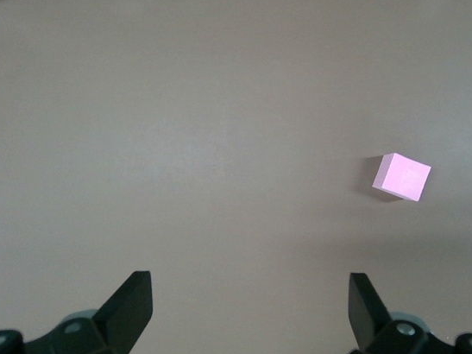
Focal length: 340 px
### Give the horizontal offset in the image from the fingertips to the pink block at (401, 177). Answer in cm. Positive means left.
-22.0

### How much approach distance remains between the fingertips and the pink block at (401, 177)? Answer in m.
0.376

